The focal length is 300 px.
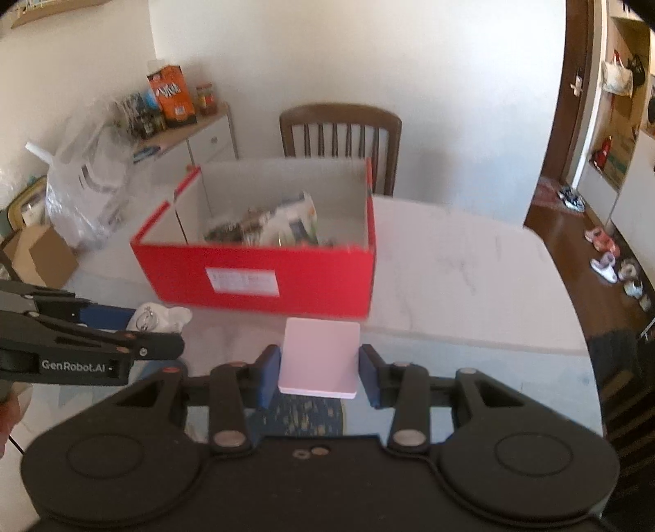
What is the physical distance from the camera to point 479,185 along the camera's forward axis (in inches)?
42.45

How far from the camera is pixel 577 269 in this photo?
144.6cm

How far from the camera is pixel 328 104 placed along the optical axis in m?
1.000

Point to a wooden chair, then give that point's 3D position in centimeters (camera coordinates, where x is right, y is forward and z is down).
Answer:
(341,114), at (7.8, 101.3, -60.8)

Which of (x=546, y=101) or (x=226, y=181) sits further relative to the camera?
(x=546, y=101)

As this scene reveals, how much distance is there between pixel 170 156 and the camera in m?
0.844

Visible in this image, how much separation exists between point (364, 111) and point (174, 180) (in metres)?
0.707

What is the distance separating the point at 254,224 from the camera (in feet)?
1.416

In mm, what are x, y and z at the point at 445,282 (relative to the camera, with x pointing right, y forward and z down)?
(171, 394, 4)

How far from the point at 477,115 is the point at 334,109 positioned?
53.1 cm

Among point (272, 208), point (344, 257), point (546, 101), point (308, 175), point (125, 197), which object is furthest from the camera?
point (546, 101)

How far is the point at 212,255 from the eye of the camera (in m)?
0.304

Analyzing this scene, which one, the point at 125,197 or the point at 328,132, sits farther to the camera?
the point at 328,132

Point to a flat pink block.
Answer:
(319, 356)

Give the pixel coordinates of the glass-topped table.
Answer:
(471, 262)

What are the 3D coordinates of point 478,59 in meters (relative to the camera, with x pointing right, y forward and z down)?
(0.540, 0.734, -0.748)

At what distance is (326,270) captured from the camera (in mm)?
301

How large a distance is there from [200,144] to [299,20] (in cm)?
59.2

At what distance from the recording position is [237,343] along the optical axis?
1.122ft

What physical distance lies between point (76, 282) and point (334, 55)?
1042 millimetres
